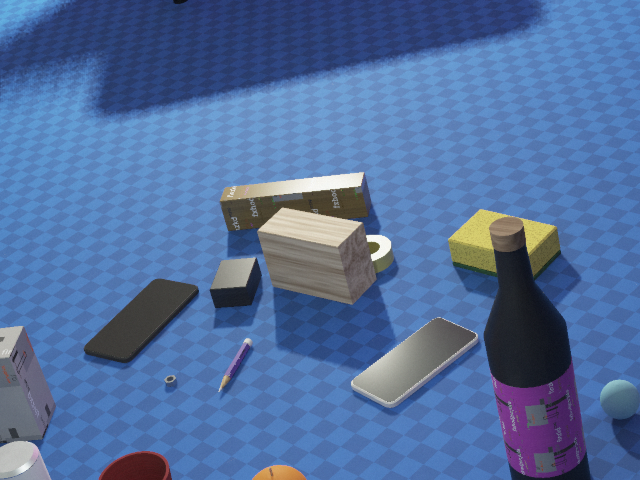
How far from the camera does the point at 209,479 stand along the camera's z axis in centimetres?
154.7

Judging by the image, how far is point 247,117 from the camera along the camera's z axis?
2234 mm

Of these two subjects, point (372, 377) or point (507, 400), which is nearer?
point (507, 400)

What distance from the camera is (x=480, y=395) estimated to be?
61.62 inches

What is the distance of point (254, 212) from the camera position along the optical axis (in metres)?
1.94

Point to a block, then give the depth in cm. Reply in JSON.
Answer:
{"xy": [317, 255], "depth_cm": 174.2}

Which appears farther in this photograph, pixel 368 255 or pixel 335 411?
pixel 368 255

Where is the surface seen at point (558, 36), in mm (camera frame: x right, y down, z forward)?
(364, -310, 2234)

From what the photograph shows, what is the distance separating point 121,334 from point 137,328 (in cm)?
2.1

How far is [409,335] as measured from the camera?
168.2 centimetres

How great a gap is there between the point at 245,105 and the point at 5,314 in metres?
0.56

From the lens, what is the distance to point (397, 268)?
1.80 m

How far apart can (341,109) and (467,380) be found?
70.3 cm

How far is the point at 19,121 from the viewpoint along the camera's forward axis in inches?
94.56

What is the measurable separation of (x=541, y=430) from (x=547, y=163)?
651mm

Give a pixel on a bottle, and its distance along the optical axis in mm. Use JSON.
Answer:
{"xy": [532, 369], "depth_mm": 1312}

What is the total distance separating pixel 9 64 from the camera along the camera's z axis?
8.573ft

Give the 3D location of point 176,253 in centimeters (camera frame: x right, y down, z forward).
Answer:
(-19.1, 1.8, 194.5)

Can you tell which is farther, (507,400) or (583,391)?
(583,391)
